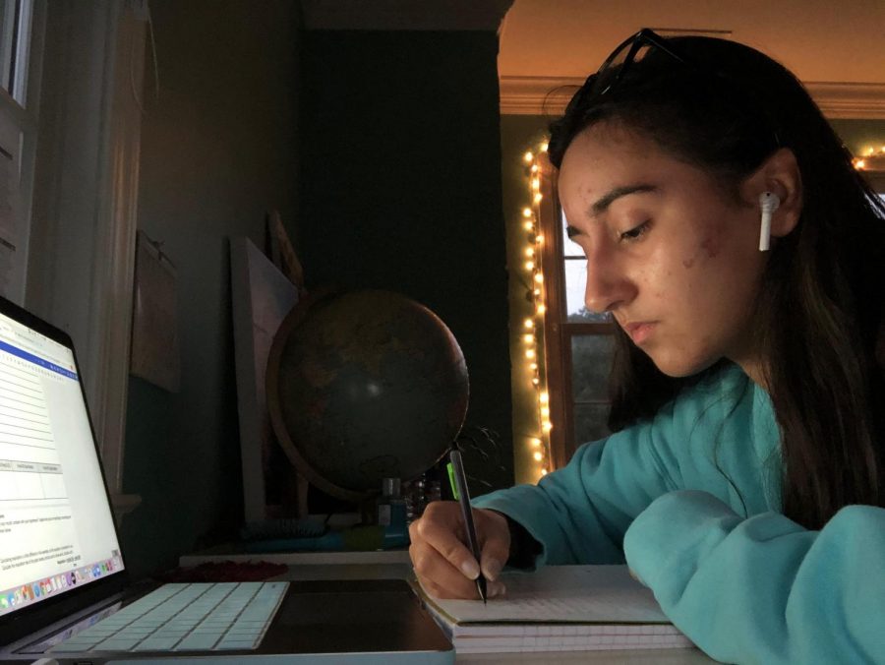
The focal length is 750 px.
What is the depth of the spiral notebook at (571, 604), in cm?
53.6
